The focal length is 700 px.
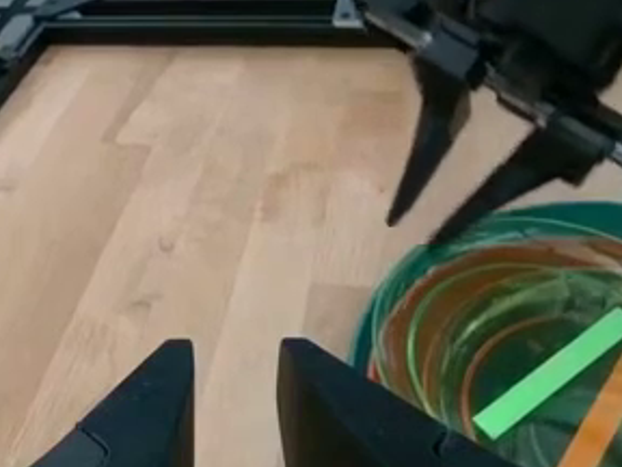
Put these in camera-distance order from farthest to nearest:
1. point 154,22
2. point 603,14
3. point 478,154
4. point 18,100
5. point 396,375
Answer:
1. point 154,22
2. point 18,100
3. point 478,154
4. point 396,375
5. point 603,14

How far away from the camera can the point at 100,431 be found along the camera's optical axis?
7.0 cm

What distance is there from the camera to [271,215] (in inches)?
19.52

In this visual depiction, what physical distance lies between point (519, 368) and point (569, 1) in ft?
0.543

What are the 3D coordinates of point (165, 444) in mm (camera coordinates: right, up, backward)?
(-15, -21, -68)

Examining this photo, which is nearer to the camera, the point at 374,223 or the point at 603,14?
the point at 603,14

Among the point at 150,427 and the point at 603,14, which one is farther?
the point at 603,14

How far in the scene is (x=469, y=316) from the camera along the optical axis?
364mm

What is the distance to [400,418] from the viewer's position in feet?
0.264

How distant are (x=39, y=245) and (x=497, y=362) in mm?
308

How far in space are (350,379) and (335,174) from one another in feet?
1.444

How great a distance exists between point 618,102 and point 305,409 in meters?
0.558

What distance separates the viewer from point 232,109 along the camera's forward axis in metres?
0.595

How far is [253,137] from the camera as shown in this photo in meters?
0.565

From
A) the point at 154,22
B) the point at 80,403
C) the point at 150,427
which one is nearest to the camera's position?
the point at 150,427

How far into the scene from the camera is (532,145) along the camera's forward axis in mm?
337

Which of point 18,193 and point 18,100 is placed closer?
point 18,193

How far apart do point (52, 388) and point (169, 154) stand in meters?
0.227

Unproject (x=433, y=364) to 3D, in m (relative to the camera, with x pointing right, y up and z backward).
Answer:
(0.055, -0.062, -0.345)

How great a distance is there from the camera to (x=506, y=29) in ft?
1.020

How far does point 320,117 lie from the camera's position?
0.580 meters

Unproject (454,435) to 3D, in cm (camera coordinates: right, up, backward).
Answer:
(1.5, -2.1, -7.8)

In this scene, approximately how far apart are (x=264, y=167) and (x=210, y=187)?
0.045m
